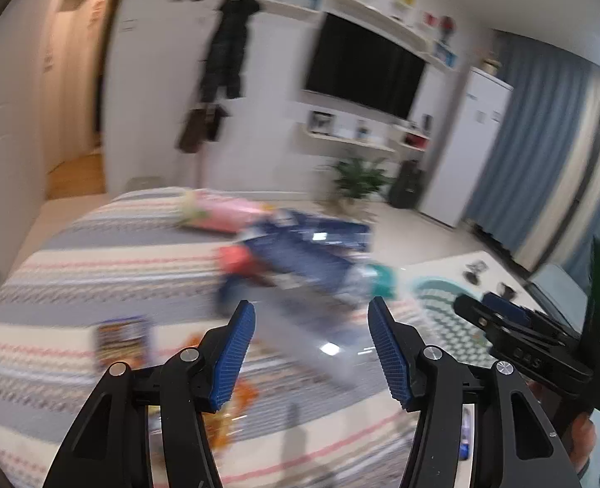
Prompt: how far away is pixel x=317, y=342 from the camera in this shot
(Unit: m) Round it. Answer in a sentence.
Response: Pixel x=317, y=342 is at a depth of 0.22 metres.

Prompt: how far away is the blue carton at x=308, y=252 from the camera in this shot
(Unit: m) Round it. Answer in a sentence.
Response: The blue carton at x=308, y=252 is at a depth of 0.23 metres.

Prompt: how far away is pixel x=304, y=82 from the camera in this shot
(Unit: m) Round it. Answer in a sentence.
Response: Pixel x=304, y=82 is at a depth of 1.51 metres.

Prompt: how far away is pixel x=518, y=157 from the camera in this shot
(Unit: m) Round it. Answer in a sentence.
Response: Pixel x=518, y=157 is at a depth of 1.85 metres.

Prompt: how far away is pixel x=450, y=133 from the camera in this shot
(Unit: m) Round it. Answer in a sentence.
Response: Pixel x=450, y=133 is at a depth of 2.03 metres.

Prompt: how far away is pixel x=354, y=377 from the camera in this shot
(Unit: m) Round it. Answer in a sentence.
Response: Pixel x=354, y=377 is at a depth of 0.23 metres.

